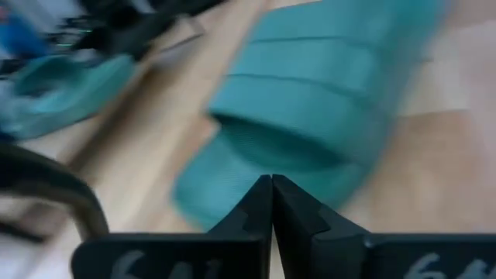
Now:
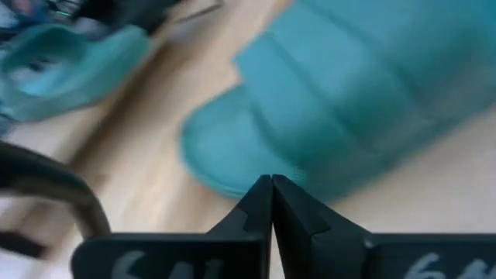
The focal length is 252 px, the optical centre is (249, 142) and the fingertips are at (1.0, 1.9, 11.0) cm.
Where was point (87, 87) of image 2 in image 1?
[85, 103]
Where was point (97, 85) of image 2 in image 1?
[92, 102]
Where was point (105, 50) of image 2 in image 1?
[99, 74]
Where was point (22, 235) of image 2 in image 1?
[24, 230]
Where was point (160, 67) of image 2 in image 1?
[151, 88]
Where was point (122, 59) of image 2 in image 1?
[113, 80]
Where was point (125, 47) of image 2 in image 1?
[115, 71]
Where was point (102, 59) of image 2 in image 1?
[96, 81]
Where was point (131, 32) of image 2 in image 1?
[120, 59]
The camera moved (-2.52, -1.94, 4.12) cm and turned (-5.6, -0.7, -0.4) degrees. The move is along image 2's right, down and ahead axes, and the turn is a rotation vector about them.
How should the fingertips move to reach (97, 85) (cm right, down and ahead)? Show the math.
In image 1: (92, 102)
Lens distortion: small
Without the rotation = (92, 102) rotated by (5.6, 0.7, 0.4) degrees = (93, 76)
Parallax in y = 76 - 85 = -9 px, too small to triangulate
Estimated depth ≈ 25.7 cm
Right of the camera ≈ -15.7 cm
Down from the camera ≈ -5.9 cm
From the fingertips = (right, down, depth) - fingertips = (-15.7, -5.9, 25.7) - (1.0, 1.9, 11.0) = (-16.7, -7.8, 14.7) cm
If I closed now, would that point be between the fingertips? no
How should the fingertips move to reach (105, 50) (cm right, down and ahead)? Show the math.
In image 1: (99, 74)
Lens distortion: small
Without the rotation = (99, 74) rotated by (5.6, 0.7, 0.4) degrees = (99, 46)
Parallax in x = 99 - 105 = -6 px, too small to triangulate
Estimated depth ≈ 27.0 cm
Right of the camera ≈ -15.6 cm
Down from the camera ≈ -9.9 cm
From the fingertips = (right, down, depth) - fingertips = (-15.6, -9.9, 27.0) - (1.0, 1.9, 11.0) = (-16.6, -11.8, 16.0) cm
If I closed now, would that point be between the fingertips? no
